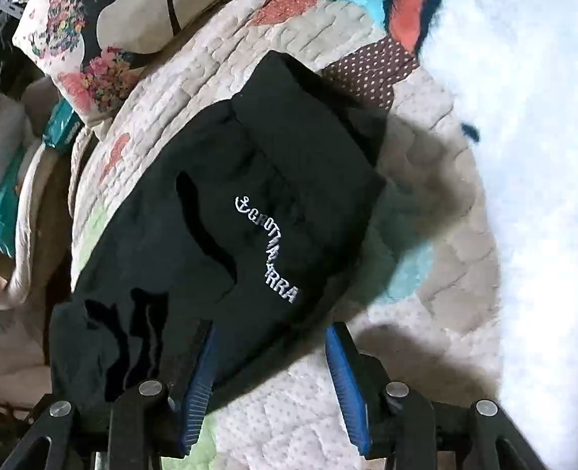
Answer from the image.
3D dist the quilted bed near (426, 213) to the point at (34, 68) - 117.2 cm
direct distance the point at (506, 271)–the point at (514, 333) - 2.4 cm
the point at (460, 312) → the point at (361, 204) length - 6.0 cm
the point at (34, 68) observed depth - 65.6 cm
